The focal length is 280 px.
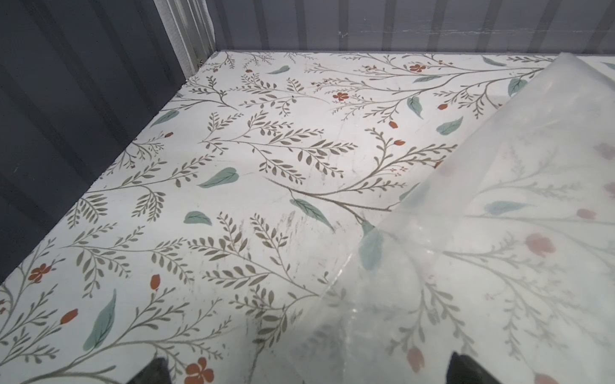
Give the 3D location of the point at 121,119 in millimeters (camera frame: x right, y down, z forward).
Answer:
(-214, -77, 334)

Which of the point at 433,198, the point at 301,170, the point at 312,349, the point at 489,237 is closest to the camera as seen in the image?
the point at 312,349

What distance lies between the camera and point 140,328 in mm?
159

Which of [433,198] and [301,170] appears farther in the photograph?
[301,170]

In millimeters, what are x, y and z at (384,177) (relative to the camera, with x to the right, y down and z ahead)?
(58, -10, 215)

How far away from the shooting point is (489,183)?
7.90 inches

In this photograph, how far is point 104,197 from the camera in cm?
23.3

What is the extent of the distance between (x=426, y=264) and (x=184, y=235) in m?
0.160

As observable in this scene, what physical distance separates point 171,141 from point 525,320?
0.293 meters

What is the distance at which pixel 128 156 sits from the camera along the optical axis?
0.264 m

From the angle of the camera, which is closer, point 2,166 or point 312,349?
point 312,349

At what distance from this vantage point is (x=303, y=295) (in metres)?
0.161

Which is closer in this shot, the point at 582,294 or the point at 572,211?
the point at 582,294

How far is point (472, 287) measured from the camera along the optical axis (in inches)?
6.09

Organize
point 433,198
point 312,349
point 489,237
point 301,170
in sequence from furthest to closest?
1. point 301,170
2. point 433,198
3. point 489,237
4. point 312,349

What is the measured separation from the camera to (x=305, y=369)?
136 millimetres

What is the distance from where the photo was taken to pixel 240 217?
0.204m

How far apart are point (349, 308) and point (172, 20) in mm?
414

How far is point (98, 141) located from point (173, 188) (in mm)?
145

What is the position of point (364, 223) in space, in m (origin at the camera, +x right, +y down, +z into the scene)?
(0.039, 0.021, 0.190)

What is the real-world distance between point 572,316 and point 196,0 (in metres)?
0.487

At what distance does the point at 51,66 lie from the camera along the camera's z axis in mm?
262

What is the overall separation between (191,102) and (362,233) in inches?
9.36
